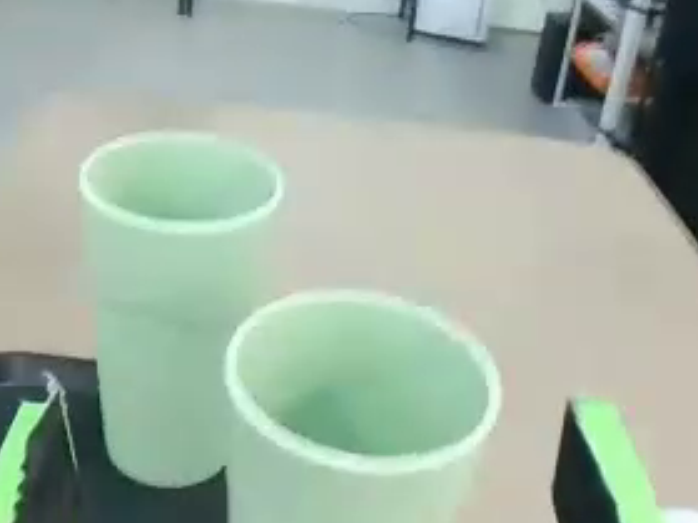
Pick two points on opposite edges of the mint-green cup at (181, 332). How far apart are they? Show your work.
True size ≈ 17.1 cm
Edge pixels: (181, 133), (181, 484)
Size in pixels = 484 - 133 = 351 px
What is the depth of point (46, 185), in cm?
69.0
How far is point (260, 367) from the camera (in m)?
0.30
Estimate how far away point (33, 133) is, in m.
0.77
